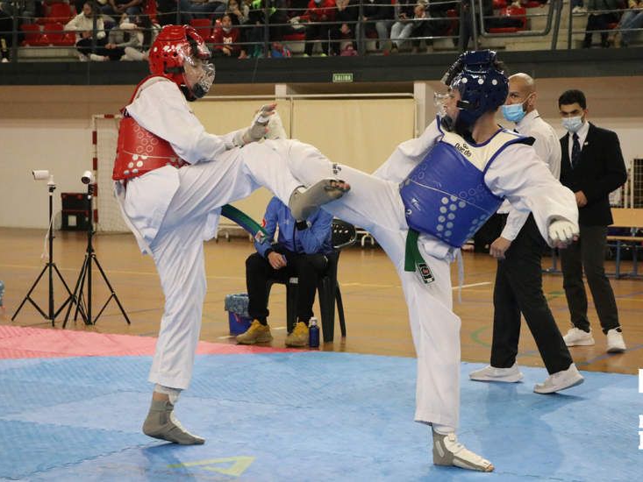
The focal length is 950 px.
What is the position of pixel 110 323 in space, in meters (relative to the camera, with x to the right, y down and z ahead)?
(-1.99, 0.78, 9.00)

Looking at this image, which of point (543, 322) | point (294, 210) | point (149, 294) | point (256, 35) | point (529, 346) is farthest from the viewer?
point (256, 35)

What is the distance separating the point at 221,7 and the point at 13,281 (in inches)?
385

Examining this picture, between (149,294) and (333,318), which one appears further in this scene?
(149,294)

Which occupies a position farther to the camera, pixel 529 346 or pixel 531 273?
pixel 529 346

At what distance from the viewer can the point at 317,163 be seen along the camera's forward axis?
171 inches

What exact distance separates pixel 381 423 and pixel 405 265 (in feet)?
4.02

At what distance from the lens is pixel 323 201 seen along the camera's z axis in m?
4.22

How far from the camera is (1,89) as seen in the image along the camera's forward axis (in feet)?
75.7

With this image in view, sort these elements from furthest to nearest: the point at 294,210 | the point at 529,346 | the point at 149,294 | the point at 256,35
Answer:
1. the point at 256,35
2. the point at 149,294
3. the point at 529,346
4. the point at 294,210

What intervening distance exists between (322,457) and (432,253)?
1153 millimetres

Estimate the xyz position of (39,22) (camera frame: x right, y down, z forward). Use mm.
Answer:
(-6656, -5176, 22605)

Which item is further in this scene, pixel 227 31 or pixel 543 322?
pixel 227 31

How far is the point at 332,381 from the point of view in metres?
6.48

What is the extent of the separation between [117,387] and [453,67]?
3132 millimetres

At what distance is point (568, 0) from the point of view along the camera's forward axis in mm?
17820

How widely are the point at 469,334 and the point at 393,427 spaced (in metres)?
3.47

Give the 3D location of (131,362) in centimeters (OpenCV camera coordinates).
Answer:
(-143, 91, 714)

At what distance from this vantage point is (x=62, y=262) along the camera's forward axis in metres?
14.5

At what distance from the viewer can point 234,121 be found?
62.8 ft

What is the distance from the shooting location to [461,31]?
17.1 m

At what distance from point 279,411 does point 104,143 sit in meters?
17.3

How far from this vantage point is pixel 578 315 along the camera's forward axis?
796cm
